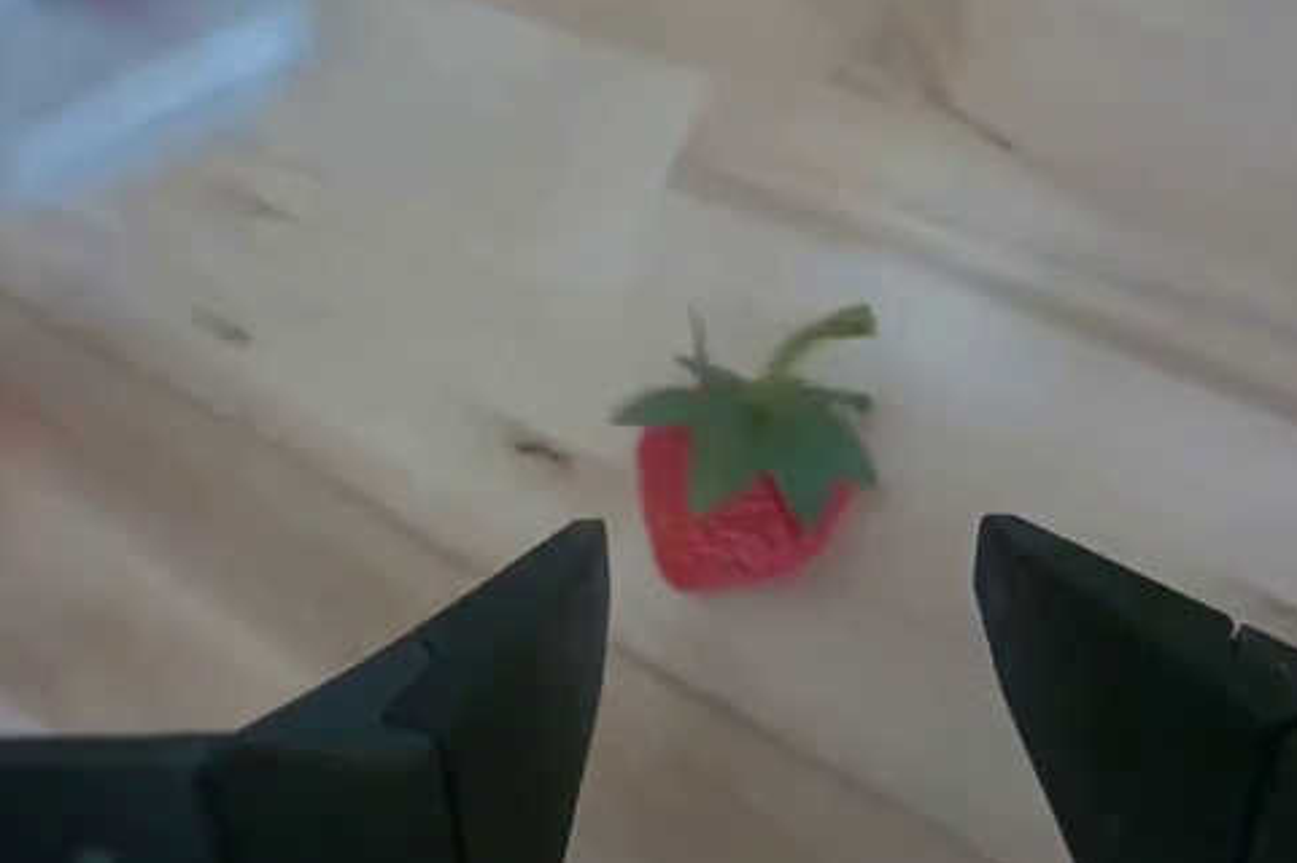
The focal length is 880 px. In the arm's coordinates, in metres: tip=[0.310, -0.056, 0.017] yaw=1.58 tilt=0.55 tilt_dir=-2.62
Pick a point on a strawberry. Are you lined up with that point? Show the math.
Strawberry: at (753, 465)
Spot straight below the gripper: (818, 544)
Error right in the image ≈ -0.008 m
Error up in the image ≈ 0.011 m
Image right, in the arm's axes = (cos(yaw), sin(yaw)) = (cos(1.58), sin(1.58)) = (-0.009, 1.000)
Image up, in the arm's axes = (-sin(yaw), cos(yaw)) = (-1.000, -0.009)
Move = error right × image right + error up × image up = -0.008 × (-0.009, 1.000) + 0.011 × (-1.000, -0.009) = (-0.011, -0.008) m
Goal = tip + move = (0.310, -0.056) + (-0.011, -0.008) = (0.299, -0.064) m
Distance to move = √((-0.011)² + (-0.008)²) = 0.014 m
Lined up (within 0.02 m)? 0.014 < 0.02, so yes
